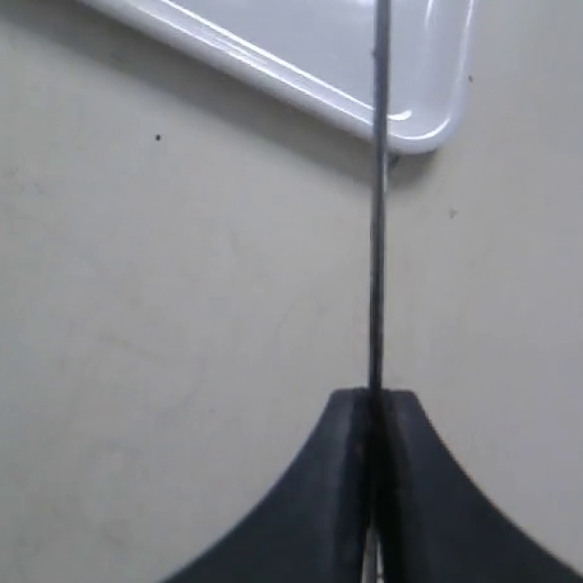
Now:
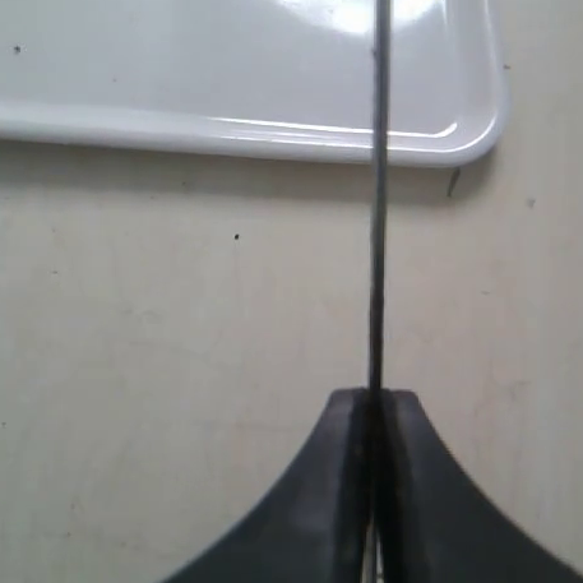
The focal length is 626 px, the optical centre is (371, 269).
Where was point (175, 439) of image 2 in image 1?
[20, 331]
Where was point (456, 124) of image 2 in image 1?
[410, 112]
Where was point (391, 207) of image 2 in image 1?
[325, 168]
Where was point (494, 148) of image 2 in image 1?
[437, 149]
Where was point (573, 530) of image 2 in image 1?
hidden
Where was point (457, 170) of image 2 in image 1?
[397, 157]
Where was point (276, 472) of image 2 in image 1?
[125, 398]
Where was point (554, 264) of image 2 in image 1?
[455, 278]
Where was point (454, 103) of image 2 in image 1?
[415, 92]
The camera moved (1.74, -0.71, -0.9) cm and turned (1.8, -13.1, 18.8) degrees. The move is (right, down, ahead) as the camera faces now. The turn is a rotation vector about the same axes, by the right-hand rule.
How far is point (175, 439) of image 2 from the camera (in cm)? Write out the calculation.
Match in image 1: (20, 331)
Lens distortion: small
Corrected for the turn = (20, 331) rotated by (-1.8, 13.1, -18.8) degrees = (223, 423)
Shift in x = 223 - 175 = 48 px
Pixels from centre = 223 - 371 = -148 px
Depth = (focal length × move right - pixels from centre × move ahead) / shift = (626 × 1.74 - (-148) × (-0.9)) / 48 = (1089.24 - 133.2) / 48 = 956.04 / 48 = 19.9 cm
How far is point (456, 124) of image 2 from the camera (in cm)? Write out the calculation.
Match in image 1: (410, 112)
Lens distortion: small
Corrected for the turn = (410, 112) rotated by (-1.8, 13.1, -18.8) degrees = (503, 100)
Shift in x = 503 - 456 = 47 px
Pixels from centre = 503 - 371 = 132 px
Depth = (focal length × move right - pixels from centre × move ahead) / shift = (626 × 1.74 - 132 × (-0.9)) / 47 = (1089.24 - (-118.8)) / 47 = 1208.04 / 47 = 25.7 cm
